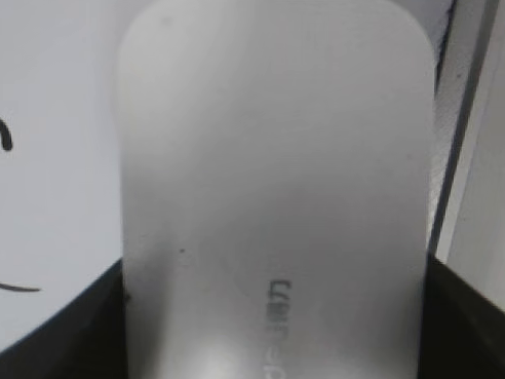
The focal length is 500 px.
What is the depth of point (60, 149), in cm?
18.1
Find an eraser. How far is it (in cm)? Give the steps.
Location: (276, 158)
Endpoints: (123, 218), (426, 218)
Apparent size = 426 − 123 = 303 px
Actual size ≈ 6.2 cm
Depth = focal length × actual size / apparent size = 500 × 6.2 / 303 = 10.2 cm
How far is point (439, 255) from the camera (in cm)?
19.0
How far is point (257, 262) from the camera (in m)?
0.103
